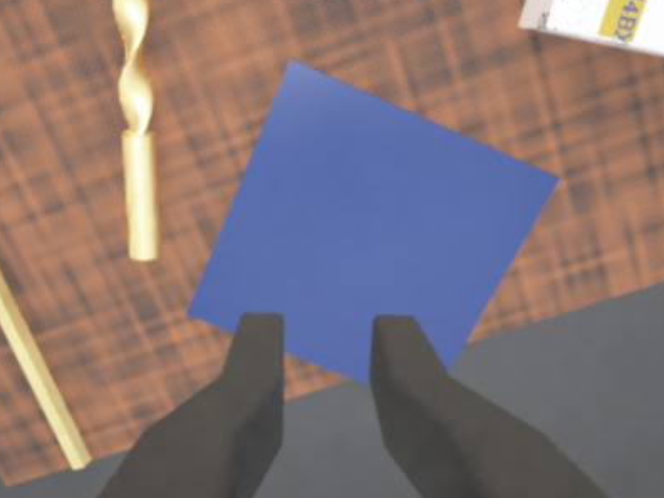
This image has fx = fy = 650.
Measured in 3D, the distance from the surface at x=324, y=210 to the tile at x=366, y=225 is 1.4 centimetres.
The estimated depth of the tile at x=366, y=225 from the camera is 20.4 centimetres.
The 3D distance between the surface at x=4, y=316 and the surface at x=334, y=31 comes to 13.8 centimetres.
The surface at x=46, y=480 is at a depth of 23.8 centimetres.
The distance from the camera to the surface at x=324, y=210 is 20.2 centimetres.
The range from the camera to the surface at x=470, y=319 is 21.6 centimetres.
